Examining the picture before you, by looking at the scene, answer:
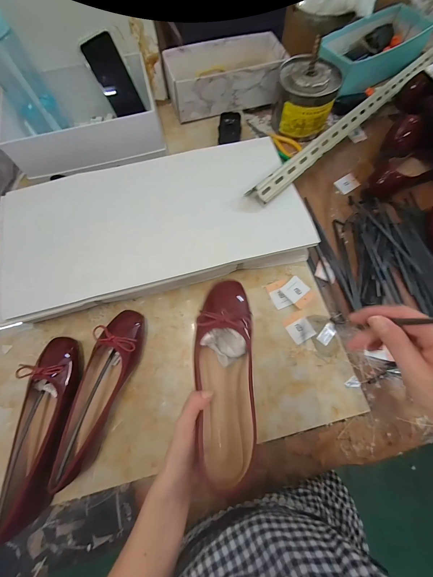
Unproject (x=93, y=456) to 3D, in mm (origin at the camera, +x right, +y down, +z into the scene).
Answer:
(-190, 259, 383)

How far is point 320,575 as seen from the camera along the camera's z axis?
0.668 ft

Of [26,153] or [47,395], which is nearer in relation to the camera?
[47,395]

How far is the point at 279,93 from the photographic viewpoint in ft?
1.851

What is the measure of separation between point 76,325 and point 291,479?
1.452 feet

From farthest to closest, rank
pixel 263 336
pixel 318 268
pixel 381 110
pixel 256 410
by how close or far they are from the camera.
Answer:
pixel 381 110, pixel 318 268, pixel 263 336, pixel 256 410

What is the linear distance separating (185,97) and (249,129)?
6.42 inches

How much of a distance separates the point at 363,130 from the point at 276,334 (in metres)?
0.570

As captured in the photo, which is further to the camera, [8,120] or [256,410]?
[8,120]

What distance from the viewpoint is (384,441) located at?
38.4 cm

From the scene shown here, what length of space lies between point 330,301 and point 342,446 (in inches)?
9.20

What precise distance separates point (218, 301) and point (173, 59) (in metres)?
0.604

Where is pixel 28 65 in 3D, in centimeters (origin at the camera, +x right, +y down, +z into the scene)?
(-35.2, -41.8, 46.6)

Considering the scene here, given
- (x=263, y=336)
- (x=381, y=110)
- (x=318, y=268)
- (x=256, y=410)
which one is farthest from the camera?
(x=381, y=110)

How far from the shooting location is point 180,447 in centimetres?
28.5

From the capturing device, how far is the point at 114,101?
565 millimetres

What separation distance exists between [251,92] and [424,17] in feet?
1.650

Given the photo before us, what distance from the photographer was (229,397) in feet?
1.067

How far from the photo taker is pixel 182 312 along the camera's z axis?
18.08 inches

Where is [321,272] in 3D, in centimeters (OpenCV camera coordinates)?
(20.3, -3.1, 48.4)

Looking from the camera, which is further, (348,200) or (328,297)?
(348,200)

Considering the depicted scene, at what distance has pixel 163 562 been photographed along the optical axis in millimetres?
270

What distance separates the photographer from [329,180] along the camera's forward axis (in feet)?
1.873
